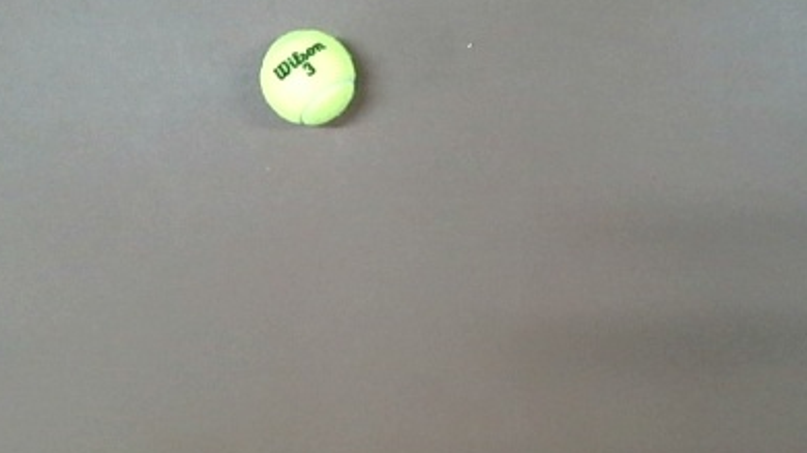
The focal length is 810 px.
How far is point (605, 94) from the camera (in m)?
0.618
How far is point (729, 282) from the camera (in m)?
0.639
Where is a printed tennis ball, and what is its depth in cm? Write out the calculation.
Location: (307, 75)
Edges: (308, 29), (308, 125)
Size in the image = 125 − 29 = 96 px
Actual size ≈ 6.8 cm
Distance from the camera = focal length × actual size / size in the image = 810 × 6.8 / 96 = 57.4 cm
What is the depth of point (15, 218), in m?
0.655
